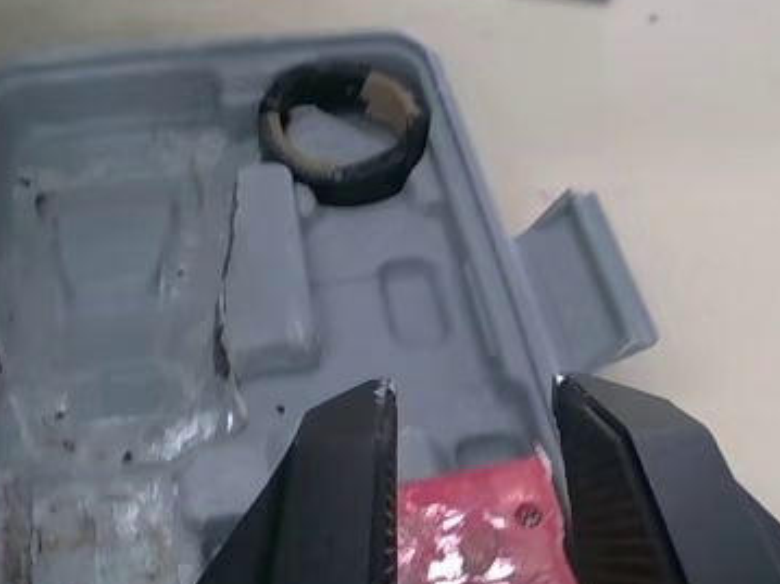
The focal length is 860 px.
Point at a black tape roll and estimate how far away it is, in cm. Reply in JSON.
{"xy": [342, 87], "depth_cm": 23.2}
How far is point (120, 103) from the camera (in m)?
0.227
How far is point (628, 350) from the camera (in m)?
0.178
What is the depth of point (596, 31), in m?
0.284
